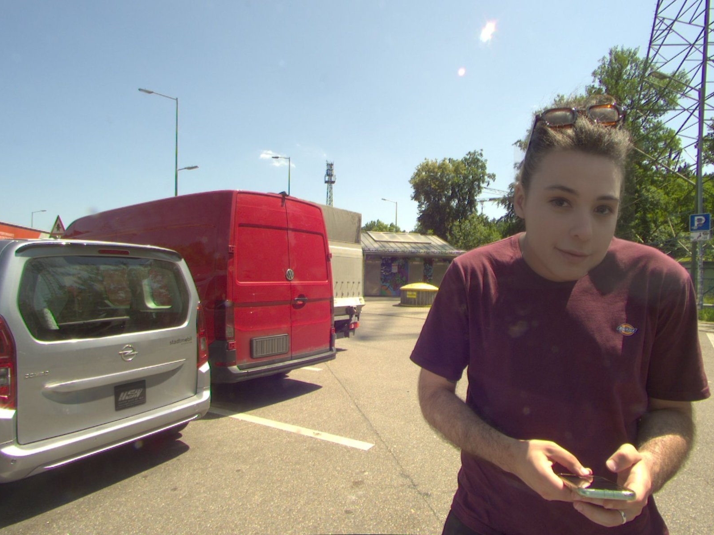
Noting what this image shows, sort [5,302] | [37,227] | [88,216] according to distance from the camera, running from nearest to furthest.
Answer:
[5,302] < [88,216] < [37,227]

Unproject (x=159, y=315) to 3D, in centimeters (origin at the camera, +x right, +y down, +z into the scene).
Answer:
(-171, 38, 362)

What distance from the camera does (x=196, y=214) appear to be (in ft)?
17.4

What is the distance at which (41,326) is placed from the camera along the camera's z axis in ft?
9.30

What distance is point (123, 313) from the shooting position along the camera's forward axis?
327 cm

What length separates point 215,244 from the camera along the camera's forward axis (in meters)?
5.02

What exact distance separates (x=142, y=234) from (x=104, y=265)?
2.98 meters

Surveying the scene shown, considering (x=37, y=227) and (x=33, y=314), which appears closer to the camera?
(x=33, y=314)

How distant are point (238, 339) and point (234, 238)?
1.09 m

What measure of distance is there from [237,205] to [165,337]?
1920 mm

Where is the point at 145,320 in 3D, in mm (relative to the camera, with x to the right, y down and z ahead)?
(-1749, 408, 3473)

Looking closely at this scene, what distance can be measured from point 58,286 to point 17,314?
468mm

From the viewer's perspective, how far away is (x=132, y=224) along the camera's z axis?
6.21 meters

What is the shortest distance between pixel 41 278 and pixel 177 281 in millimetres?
1024

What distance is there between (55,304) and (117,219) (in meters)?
3.72

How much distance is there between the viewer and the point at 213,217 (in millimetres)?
5109

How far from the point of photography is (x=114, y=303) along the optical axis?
324 cm

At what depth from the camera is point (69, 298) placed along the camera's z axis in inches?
119

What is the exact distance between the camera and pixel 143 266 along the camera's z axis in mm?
3563

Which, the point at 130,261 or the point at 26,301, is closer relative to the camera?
the point at 26,301

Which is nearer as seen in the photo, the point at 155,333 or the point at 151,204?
the point at 155,333

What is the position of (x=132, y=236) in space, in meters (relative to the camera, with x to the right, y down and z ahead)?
(-3.27, -0.42, 6.14)

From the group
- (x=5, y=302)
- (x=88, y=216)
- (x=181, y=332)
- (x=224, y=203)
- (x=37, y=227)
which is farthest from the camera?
(x=37, y=227)
